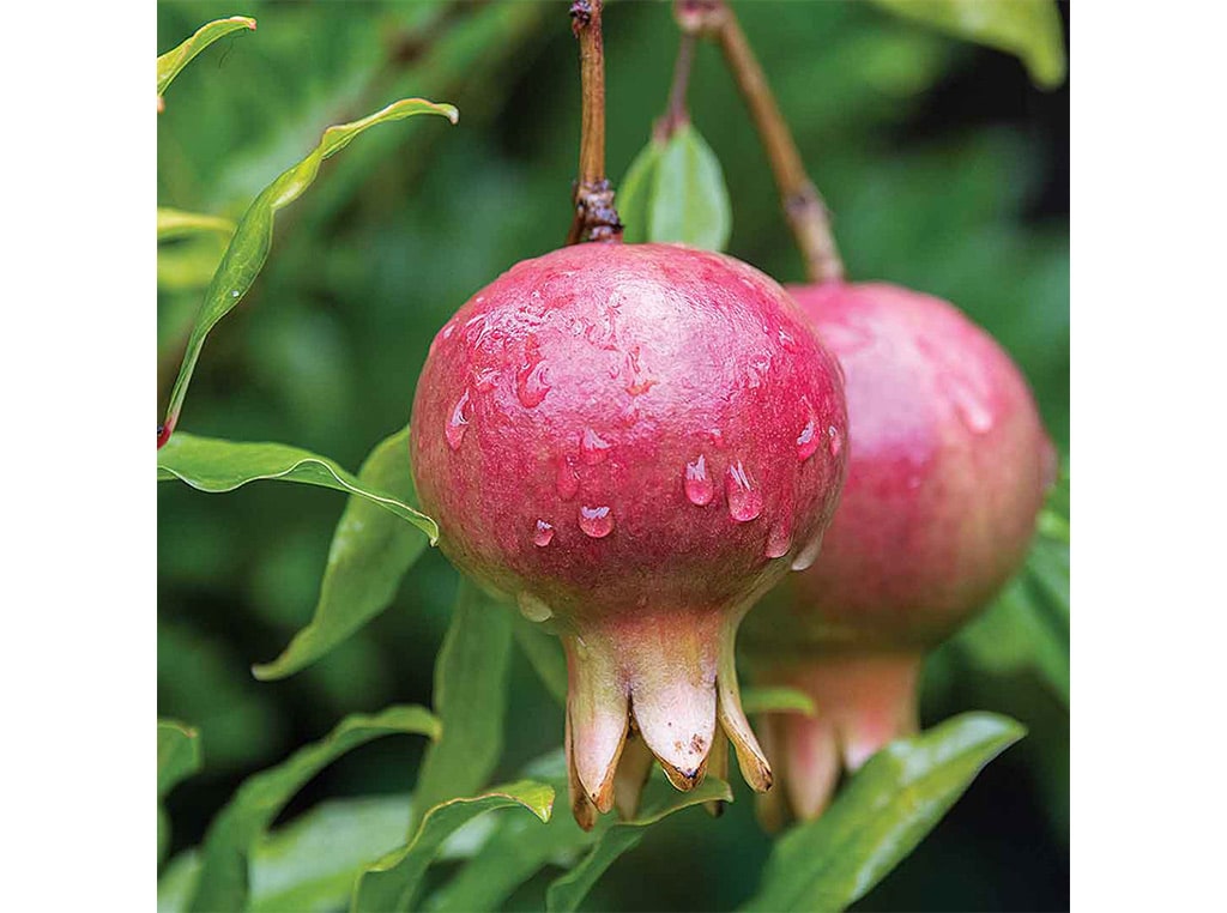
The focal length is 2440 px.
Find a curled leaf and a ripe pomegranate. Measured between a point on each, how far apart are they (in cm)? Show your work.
Curled leaf: pixel (261, 236), depth: about 32.7 cm
Ripe pomegranate: pixel (633, 484), depth: about 30.5 cm
Offset across the image: about 6.0 cm
Depth offset = 32.7 - 30.5 = 2.2 cm
Straight-line distance = sqrt(offset across the image^2 + depth offset^2) = sqrt(6.0^2 + 2.2^2) = 6.4 cm
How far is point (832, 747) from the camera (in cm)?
39.0
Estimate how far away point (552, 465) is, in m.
0.306
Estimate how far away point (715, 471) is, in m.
0.308
